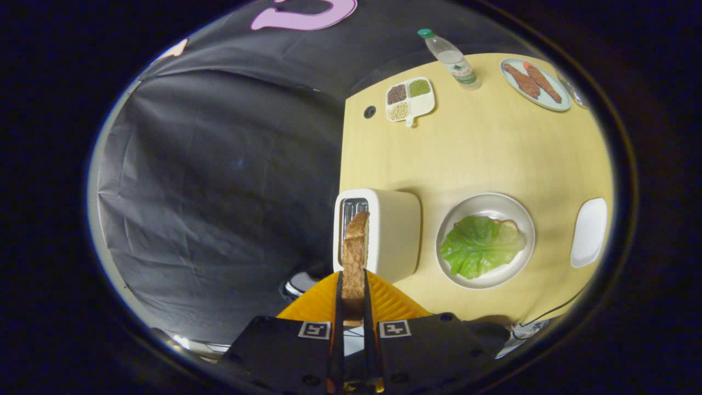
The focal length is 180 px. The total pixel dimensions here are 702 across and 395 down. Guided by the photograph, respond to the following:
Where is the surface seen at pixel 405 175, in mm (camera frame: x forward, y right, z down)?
(452, 132, -87)

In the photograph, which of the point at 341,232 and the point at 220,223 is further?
the point at 220,223

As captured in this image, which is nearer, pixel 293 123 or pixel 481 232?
pixel 481 232

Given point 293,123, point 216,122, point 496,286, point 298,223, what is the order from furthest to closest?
point 298,223, point 293,123, point 216,122, point 496,286

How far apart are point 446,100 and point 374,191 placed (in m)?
0.351

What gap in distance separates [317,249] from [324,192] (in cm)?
35.8

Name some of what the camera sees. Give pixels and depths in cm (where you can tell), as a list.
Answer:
- white toaster (390, 233): 31.6 cm
- water bottle (454, 59)
- round plate (482, 204): 28.8 cm
- wooden table (493, 148): 27.5 cm

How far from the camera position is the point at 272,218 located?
2.427ft

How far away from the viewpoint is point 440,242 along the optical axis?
1.133 ft

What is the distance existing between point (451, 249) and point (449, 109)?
1.245 ft

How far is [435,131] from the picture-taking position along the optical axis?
38.2 centimetres

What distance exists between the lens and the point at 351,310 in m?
0.098

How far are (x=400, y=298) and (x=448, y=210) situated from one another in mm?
324

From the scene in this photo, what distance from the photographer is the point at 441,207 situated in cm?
37.6

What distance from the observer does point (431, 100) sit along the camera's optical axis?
0.362 meters

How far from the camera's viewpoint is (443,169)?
0.371m

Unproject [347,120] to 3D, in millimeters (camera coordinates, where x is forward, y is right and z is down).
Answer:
(650, -29, -389)

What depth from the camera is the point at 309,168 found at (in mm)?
785
